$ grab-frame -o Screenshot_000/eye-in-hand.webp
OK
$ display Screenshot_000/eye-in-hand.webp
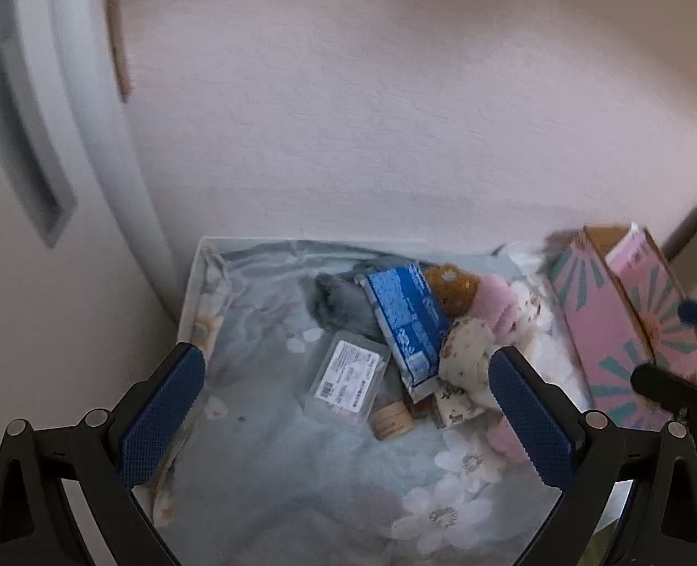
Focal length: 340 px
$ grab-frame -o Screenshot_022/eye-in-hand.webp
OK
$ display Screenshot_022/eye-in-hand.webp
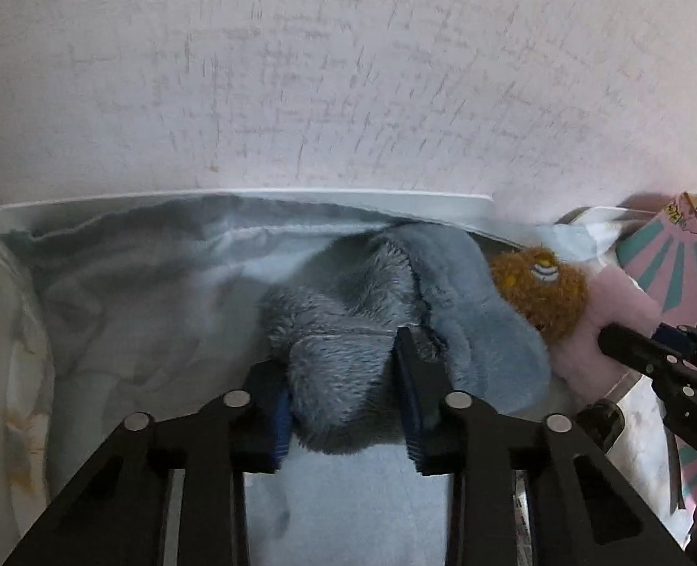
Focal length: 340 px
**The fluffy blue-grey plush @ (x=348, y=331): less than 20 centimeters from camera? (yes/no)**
Yes.

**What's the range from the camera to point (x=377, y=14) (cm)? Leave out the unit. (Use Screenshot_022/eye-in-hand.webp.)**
8.2

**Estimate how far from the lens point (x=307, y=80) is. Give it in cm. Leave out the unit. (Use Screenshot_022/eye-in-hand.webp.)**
10.3

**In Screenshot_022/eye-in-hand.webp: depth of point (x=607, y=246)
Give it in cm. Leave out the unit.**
26.3

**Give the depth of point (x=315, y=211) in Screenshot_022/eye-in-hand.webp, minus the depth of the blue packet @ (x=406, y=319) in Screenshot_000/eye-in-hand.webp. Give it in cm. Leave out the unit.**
-17.8

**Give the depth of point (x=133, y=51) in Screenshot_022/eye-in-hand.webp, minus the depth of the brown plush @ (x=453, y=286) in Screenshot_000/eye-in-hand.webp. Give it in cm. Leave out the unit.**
-30.7

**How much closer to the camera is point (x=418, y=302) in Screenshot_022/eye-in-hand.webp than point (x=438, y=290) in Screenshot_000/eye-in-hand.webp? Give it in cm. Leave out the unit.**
24.2

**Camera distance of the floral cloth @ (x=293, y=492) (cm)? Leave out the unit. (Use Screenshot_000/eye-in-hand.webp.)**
25.6

